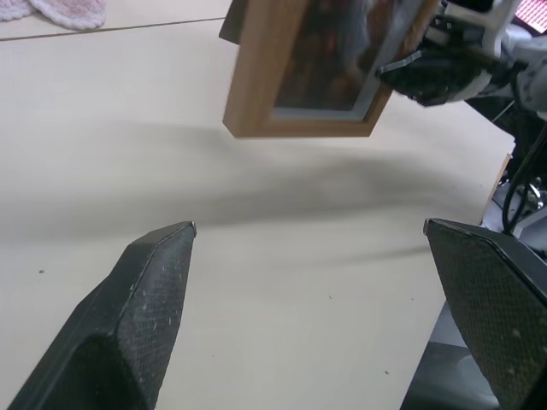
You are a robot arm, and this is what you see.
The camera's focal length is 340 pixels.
<question>Which is closest to the camera between pixel (338,127) and pixel (502,161)? Answer in a sentence.</question>
<answer>In this photo, of pixel (338,127) and pixel (502,161), the one closer to the camera is pixel (338,127).</answer>
<question>Tell me the distance between the camera and pixel (415,79). Answer in a sentence.</question>
<answer>The z-distance from the camera to pixel (415,79) is 21.7 cm.</answer>
<question>Compared with pixel (180,312), is pixel (470,39) closer to the camera? Yes or no?</question>
<answer>No.</answer>
<question>Compare the depth of pixel (485,354) and pixel (340,263). Which is farther? Answer in a sentence.</question>
<answer>In this photo, of pixel (485,354) and pixel (340,263), the more distant one is pixel (340,263).</answer>
<question>distance pixel (502,161) and pixel (180,312)
Answer in a sentence.</question>
<answer>Measured point to point, pixel (502,161) and pixel (180,312) are 50.8 cm apart.</answer>
<question>dist pixel (338,127) to pixel (485,354)? Answer in a sentence.</question>
<answer>The vector from pixel (338,127) to pixel (485,354) has a length of 18.1 cm.</answer>
